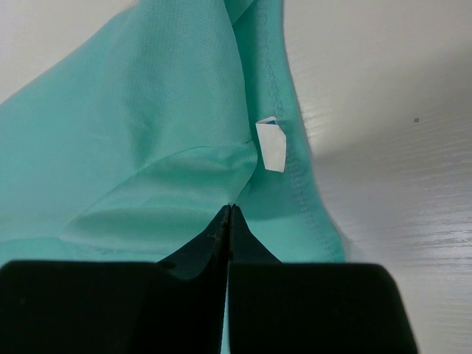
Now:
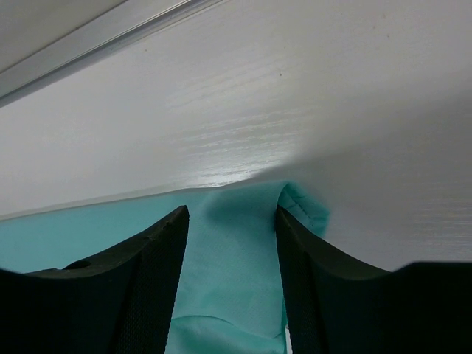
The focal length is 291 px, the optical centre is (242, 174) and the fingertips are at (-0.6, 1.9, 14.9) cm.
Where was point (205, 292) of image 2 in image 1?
[170, 131]
